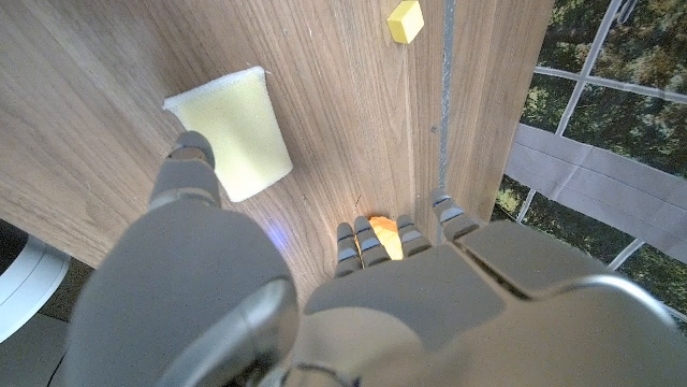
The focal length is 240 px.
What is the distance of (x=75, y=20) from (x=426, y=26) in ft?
1.05

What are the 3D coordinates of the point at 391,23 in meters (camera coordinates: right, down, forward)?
(0.058, -0.176, 0.261)

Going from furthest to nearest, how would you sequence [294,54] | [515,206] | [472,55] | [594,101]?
[515,206], [594,101], [472,55], [294,54]

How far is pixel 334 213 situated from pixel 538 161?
53.5 centimetres

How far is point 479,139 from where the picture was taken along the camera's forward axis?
0.50 meters

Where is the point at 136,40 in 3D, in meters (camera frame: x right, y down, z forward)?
(-0.142, -0.102, 0.168)

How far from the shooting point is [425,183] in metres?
0.47

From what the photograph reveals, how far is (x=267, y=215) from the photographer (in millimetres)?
301

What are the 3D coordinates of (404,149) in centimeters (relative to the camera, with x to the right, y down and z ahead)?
(10.5, -7.3, 38.3)

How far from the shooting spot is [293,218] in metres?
0.33

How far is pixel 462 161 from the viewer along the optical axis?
505 mm

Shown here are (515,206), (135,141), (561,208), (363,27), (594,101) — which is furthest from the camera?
(515,206)

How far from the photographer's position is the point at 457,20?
31.6cm

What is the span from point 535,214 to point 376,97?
0.61 meters

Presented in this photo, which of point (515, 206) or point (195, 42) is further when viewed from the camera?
point (515, 206)

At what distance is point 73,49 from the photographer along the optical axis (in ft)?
0.51

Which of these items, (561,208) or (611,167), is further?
(561,208)

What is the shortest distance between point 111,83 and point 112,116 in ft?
0.07

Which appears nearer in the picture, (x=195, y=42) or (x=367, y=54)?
(x=195, y=42)

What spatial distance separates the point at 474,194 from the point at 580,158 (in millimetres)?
205

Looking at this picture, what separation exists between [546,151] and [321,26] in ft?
1.92

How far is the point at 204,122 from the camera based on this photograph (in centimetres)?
20.0

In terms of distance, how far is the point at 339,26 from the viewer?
0.24 m
